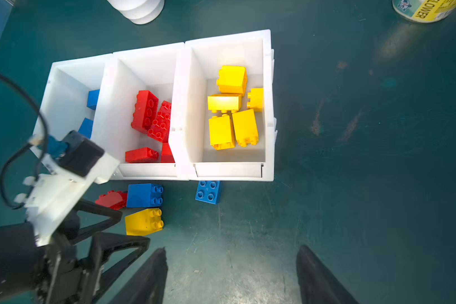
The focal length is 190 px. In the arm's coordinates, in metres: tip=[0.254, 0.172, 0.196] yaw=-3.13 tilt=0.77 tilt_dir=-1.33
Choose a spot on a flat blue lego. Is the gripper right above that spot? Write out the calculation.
Flat blue lego: at (208, 191)
Where the gripper would land: (252, 226)
Gap right in the image ≈ -0.061 m
Gap up in the image ≈ 0.046 m
Image right, in the arm's axes = (cos(yaw), sin(yaw)) = (cos(-3.13), sin(-3.13)) = (-1.000, -0.012)
Image up, in the arm's axes = (-sin(yaw), cos(yaw)) = (0.012, -1.000)
Move = gap right × image right + gap up × image up = -0.061 × (-1.000, -0.012) + 0.046 × (0.012, -1.000) = (0.062, -0.045) m
New position = tip + move = (0.254, 0.172) + (0.062, -0.045) = (0.316, 0.127) m
Distance to move = √(0.062² + (-0.045)²) = 0.077 m
Lined up (within 0.02 m)? 0.077 ≥ 0.02, so no
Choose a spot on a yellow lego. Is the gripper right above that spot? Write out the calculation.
Yellow lego: at (144, 222)
Where the gripper would land: (252, 226)
Gap right in the image ≈ -0.154 m
Gap up in the image ≈ 0.005 m
Image right, in the arm's axes = (cos(yaw), sin(yaw)) = (cos(-3.13), sin(-3.13)) = (-1.000, -0.012)
Image up, in the arm's axes = (-sin(yaw), cos(yaw)) = (0.012, -1.000)
Move = gap right × image right + gap up × image up = -0.154 × (-1.000, -0.012) + 0.005 × (0.012, -1.000) = (0.154, -0.003) m
New position = tip + move = (0.254, 0.172) + (0.154, -0.003) = (0.408, 0.169) m
Distance to move = √(0.154² + (-0.003)²) = 0.154 m
Lined up (within 0.02 m)? 0.154 ≥ 0.02, so no
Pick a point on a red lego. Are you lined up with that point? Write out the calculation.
Red lego: at (111, 198)
Where the gripper would land: (252, 226)
Gap right in the image ≈ -0.212 m
Gap up in the image ≈ 0.037 m
Image right, in the arm's axes = (cos(yaw), sin(yaw)) = (cos(-3.13), sin(-3.13)) = (-1.000, -0.012)
Image up, in the arm's axes = (-sin(yaw), cos(yaw)) = (0.012, -1.000)
Move = gap right × image right + gap up × image up = -0.212 × (-1.000, -0.012) + 0.037 × (0.012, -1.000) = (0.212, -0.034) m
New position = tip + move = (0.254, 0.172) + (0.212, -0.034) = (0.466, 0.138) m
Distance to move = √(0.212² + (-0.034)²) = 0.215 m
Lined up (within 0.02 m)? 0.215 ≥ 0.02, so no
